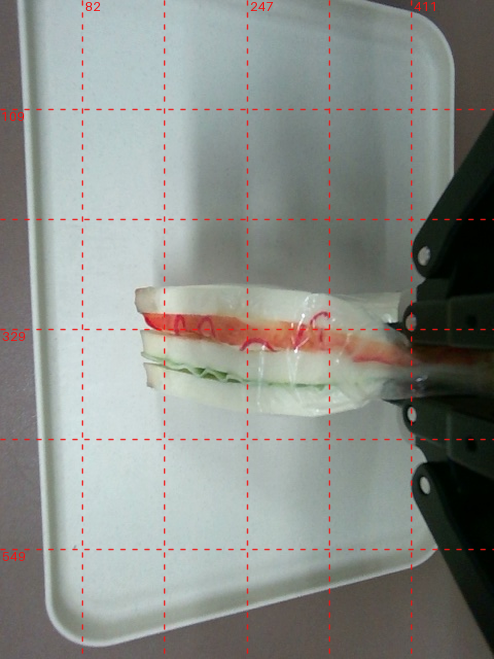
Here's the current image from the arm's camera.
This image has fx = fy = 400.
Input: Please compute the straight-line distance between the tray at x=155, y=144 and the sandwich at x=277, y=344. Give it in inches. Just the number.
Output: 6.1
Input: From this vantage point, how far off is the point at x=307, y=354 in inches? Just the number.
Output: 5.3
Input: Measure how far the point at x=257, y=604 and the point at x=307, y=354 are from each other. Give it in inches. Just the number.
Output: 8.0
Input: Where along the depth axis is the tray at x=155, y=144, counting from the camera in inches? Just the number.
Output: 8.9
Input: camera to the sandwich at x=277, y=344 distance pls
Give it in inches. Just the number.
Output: 5.5
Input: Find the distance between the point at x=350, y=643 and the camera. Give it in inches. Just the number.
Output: 11.2
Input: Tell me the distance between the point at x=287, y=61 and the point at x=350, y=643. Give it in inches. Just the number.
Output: 15.6
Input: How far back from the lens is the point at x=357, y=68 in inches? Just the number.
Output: 10.3
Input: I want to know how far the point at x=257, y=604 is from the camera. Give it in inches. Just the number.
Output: 9.8
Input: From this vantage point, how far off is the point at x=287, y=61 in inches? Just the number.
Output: 9.7
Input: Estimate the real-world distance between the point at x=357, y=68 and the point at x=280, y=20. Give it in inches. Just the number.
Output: 2.3
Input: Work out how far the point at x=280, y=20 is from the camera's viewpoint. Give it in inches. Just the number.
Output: 9.6
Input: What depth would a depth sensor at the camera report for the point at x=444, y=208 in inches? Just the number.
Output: 4.0
